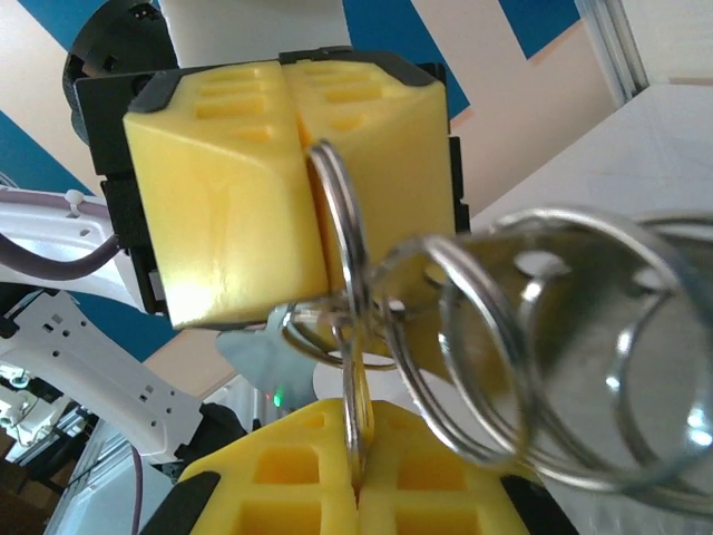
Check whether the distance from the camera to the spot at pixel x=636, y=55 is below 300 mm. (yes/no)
no
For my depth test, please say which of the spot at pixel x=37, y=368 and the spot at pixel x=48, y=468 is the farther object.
the spot at pixel x=48, y=468
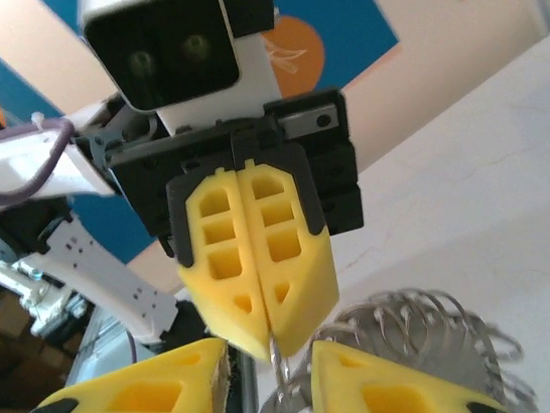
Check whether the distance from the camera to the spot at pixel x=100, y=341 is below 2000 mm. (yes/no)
yes
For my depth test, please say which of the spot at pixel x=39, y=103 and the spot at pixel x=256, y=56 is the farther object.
the spot at pixel x=39, y=103
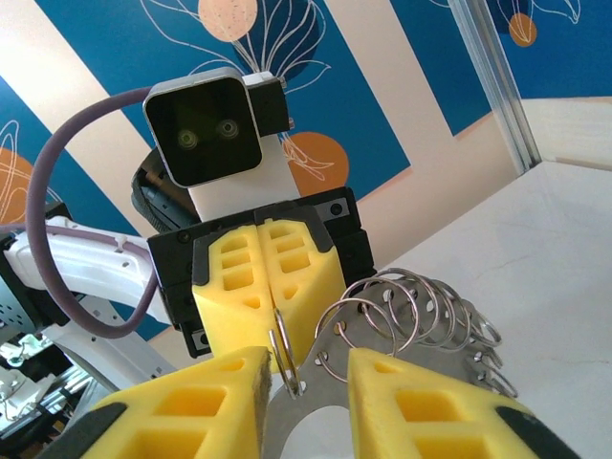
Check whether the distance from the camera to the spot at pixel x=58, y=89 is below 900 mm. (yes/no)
yes
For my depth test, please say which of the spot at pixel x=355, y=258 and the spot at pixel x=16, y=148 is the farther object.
the spot at pixel x=16, y=148
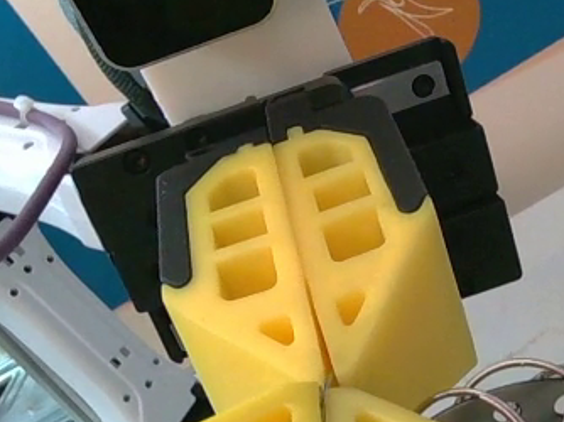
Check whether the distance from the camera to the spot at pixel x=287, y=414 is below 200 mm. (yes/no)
yes
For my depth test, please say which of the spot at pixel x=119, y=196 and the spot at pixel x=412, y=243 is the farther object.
the spot at pixel x=119, y=196
